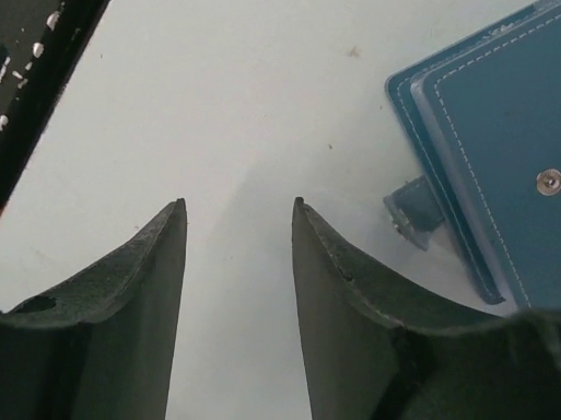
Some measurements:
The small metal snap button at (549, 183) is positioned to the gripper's right.
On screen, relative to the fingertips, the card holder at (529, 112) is higher.
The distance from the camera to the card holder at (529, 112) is 15.0 centimetres.
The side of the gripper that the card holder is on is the right.
